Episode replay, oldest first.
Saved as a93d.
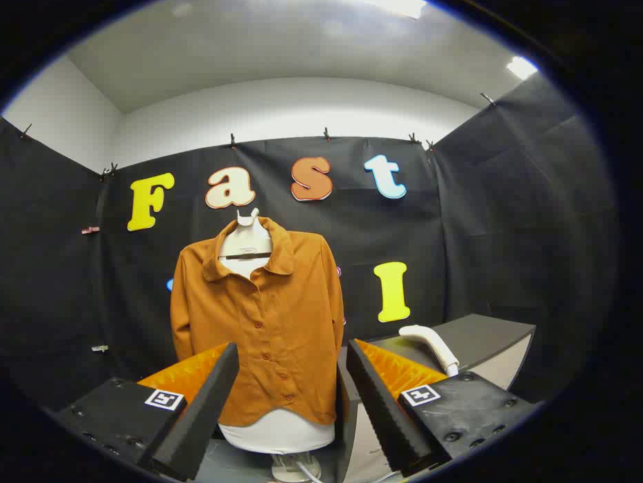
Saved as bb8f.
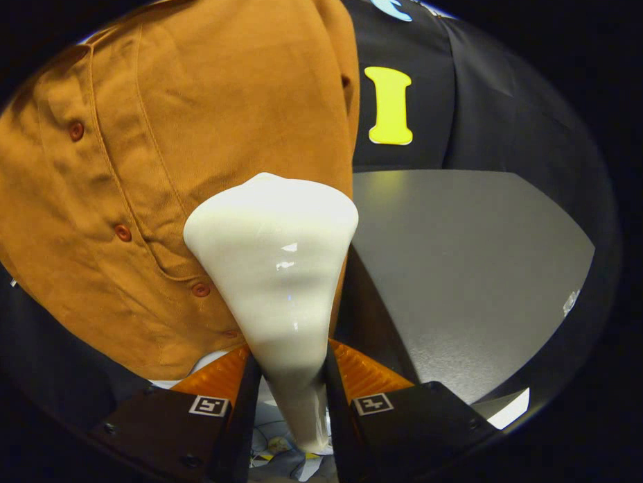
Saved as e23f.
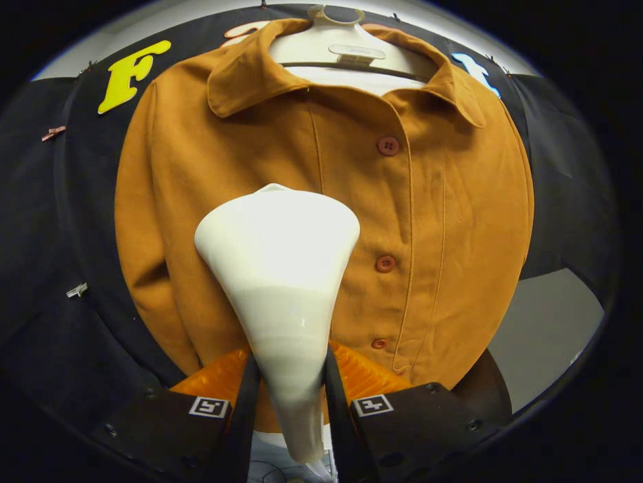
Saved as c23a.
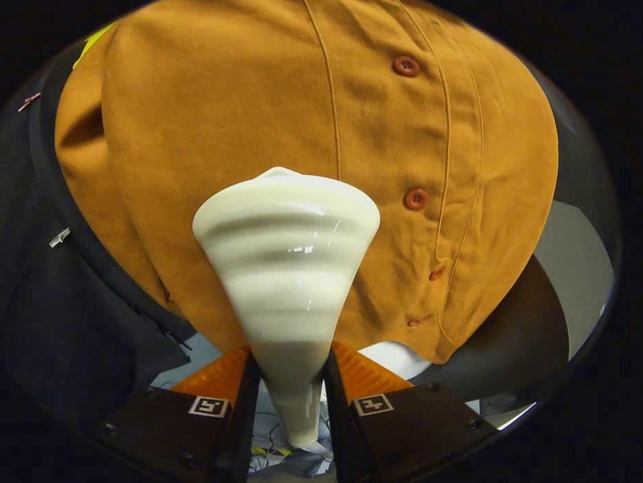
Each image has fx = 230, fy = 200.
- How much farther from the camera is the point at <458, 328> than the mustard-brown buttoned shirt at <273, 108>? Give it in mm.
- The point at <458, 328> is farther by 124mm.
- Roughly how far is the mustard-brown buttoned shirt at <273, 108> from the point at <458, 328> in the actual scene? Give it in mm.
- approx 291mm
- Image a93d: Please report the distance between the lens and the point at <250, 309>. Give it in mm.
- About 487mm.
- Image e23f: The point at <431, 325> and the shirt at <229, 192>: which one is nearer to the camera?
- Going with the shirt at <229, 192>.
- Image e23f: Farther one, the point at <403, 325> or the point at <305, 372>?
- The point at <403, 325>, I'd say.
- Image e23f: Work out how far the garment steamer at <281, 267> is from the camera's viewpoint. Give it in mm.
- Close to 114mm.
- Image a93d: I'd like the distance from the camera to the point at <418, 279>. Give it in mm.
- 1052mm from the camera.
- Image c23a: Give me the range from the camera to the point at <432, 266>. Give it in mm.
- 161mm, roughly.
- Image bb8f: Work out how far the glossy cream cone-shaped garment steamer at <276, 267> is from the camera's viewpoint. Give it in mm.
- The depth is 115mm.
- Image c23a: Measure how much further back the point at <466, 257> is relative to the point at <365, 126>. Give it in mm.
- Depth difference is 61mm.
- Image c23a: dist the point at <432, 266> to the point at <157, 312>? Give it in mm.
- My estimate is 1005mm.
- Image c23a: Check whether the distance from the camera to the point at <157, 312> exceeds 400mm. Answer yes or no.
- yes
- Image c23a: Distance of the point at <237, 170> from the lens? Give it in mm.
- Maybe 103mm.
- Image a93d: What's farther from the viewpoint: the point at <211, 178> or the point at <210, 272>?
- The point at <211, 178>.
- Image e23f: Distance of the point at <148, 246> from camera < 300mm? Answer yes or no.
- yes
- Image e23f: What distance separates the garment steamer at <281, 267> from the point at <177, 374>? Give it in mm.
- 1032mm or so.
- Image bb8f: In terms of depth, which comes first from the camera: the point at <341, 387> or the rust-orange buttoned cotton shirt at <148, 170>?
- The point at <341, 387>, it seems.
